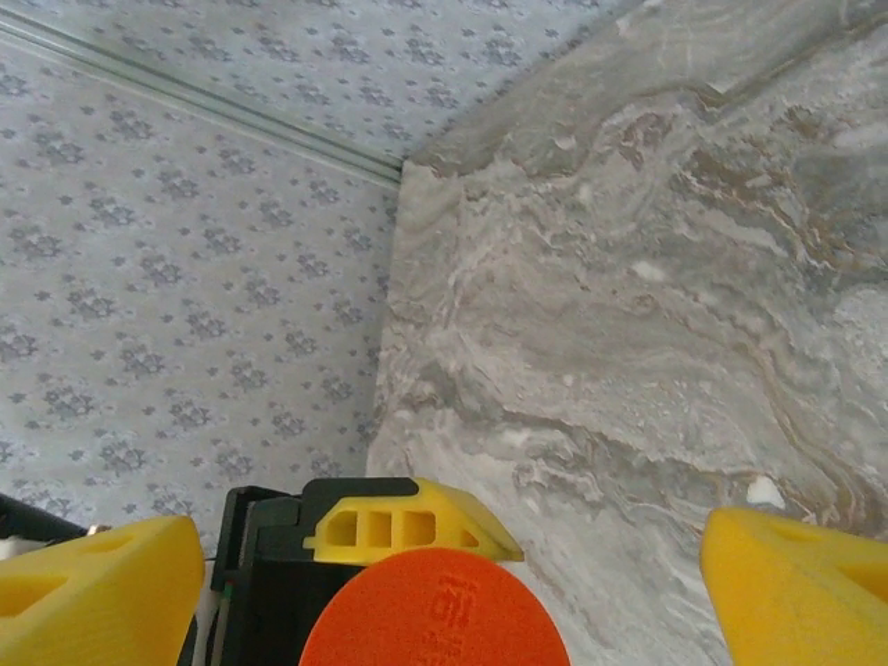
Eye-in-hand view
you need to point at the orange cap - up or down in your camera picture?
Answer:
Down.
